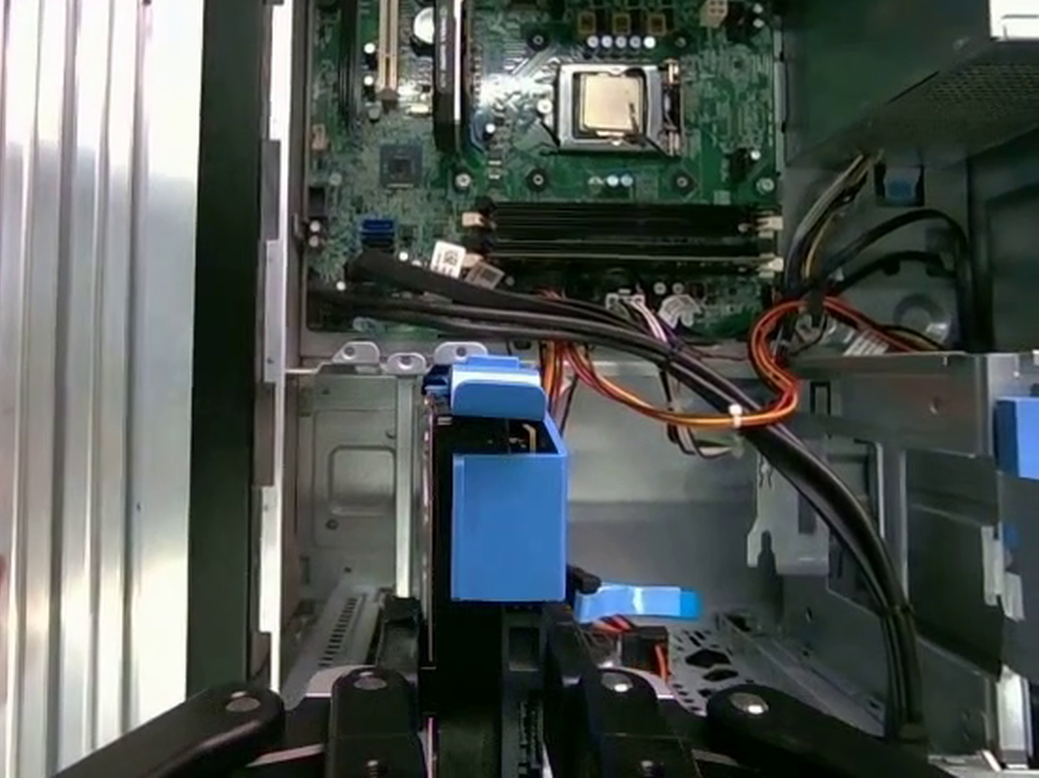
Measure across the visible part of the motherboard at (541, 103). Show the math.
Real size ~ 24.6 cm
Edge pixels: (311, 99), (777, 108)
Size in pixels = sqrt((777 - 311)**2 + (108 - 99)**2) = 466 px
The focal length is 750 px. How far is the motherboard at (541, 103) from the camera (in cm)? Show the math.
Distance = focal length * real size / size in pixels = 750 * 24.6 / 466 = 39.6 cm
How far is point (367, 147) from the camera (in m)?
0.389
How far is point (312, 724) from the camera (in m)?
0.102
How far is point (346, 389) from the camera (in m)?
0.393
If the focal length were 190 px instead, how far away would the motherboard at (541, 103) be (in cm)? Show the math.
Distance = focal length * real size / size in pixels = 190 * 24.6 / 466 = 10.0 cm
